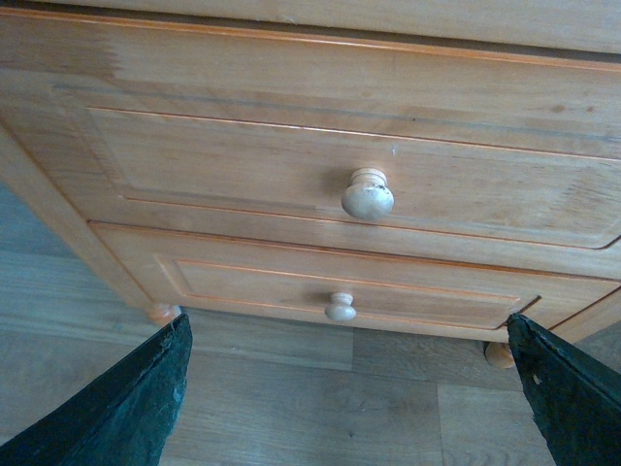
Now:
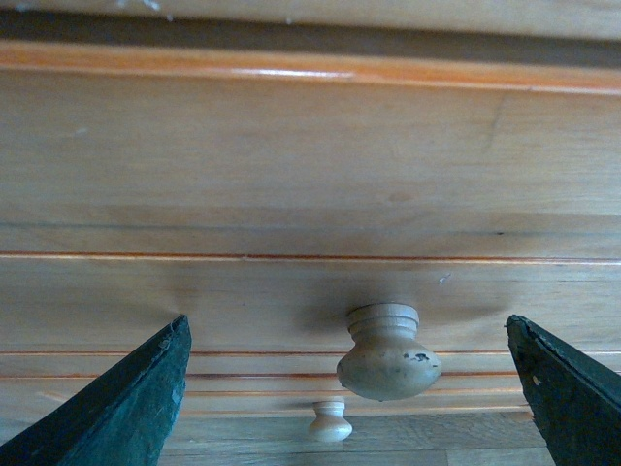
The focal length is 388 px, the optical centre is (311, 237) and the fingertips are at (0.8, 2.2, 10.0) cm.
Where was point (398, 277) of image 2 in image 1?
[372, 146]
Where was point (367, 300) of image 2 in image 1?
[358, 164]
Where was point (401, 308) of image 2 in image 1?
[376, 171]
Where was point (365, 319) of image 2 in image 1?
[358, 174]
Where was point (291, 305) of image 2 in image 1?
[314, 165]
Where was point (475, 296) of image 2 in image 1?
[413, 166]
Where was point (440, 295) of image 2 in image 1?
[394, 163]
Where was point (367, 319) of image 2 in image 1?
[359, 174]
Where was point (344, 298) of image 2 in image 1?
[349, 161]
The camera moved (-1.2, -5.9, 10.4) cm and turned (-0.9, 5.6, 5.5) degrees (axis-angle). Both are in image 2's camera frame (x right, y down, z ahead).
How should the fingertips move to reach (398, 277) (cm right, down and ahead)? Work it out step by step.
In image 1: (372, 146)
Lens distortion: small
Without the rotation = (372, 146) rotated by (0.9, -5.6, -5.5) degrees = (325, 137)
Disparity in y = 137 − 277 = -140 px
Pixels from centre = 137 − 237 = -100 px
Depth = (focal length × move down − pixels from centre × move ahead) / disparity = (388 × (-5.9) − (-100) × 10.4) / (-140) = (-2289.2 − (-1040)) / (-140) = -1249.2 / (-140) = 8.9 cm
Right of the camera = (x − centre x) × depth / focal length = (398 − 311) × 8.9 / 388 = 2.0 cm
Down from the camera = (y − centre y) × depth / focal length = (277 − 237) × 8.9 / 388 = 0.9 cm
Offset = (right, down, depth) − fingertips = (2.0, 0.9, 8.9) − (0.8, 2.2, 10.0) = (1.2, -1.3, -1.1) cm
Between the fingers? maybe
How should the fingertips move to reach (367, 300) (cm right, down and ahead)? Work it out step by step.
In image 1: (358, 164)
Lens distortion: small
Without the rotation = (358, 164) rotated by (0.9, -5.6, -5.5) degrees = (313, 156)
Disparity in y = 156 − 300 = -144 px
Pixels from centre = 156 − 237 = -81 px
Depth = (focal length × move down − pixels from centre × move ahead) / disparity = (388 × (-5.9) − (-81) × 10.4) / (-144) = (-2289.2 − (-842.4)) / (-144) = -1446.8 / (-144) = 10.0 cm
Right of the camera = (x − centre x) × depth / focal length = (367 − 311) × 10.0 / 388 = 1.4 cm
Down from the camera = (y − centre y) × depth / focal length = (300 − 237) × 10.0 / 388 = 1.6 cm
Offset = (right, down, depth) − fingertips = (1.4, 1.6, 10.0) − (0.8, 2.2, 10.0) = (0.6, -0.6, 0.0) cm
Between the fingers? yes
